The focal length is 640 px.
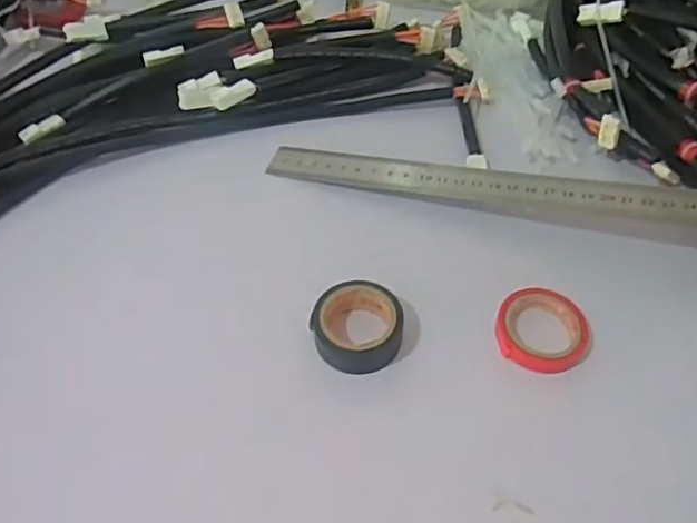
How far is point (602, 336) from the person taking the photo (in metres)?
0.391

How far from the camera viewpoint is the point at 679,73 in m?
0.394

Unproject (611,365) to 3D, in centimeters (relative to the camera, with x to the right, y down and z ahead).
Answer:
(15.7, 6.2, 38.5)

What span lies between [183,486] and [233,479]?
1.27 inches

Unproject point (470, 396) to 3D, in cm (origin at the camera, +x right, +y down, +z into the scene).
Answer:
(8.2, 9.1, 43.6)

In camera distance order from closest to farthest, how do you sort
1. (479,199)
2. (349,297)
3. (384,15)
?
(349,297)
(479,199)
(384,15)

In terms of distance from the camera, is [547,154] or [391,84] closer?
[547,154]

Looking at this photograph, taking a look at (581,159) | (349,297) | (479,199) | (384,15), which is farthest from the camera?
(384,15)

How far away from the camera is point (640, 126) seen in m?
0.408

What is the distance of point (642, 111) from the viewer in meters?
0.406

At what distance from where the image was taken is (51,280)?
1.281 ft

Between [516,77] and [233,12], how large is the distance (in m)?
0.206

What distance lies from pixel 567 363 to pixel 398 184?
0.141 metres

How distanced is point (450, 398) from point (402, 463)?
0.055 m

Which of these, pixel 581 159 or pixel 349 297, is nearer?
pixel 349 297

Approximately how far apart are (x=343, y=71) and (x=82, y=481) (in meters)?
0.308

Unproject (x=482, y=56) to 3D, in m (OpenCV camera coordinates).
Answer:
(0.096, -0.147, 0.459)

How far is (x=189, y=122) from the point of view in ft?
1.397

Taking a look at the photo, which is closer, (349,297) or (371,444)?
(349,297)

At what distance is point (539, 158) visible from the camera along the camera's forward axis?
40.3 cm

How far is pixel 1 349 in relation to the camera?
0.363m

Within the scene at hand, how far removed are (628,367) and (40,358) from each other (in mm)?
345

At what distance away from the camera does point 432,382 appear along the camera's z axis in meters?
0.443
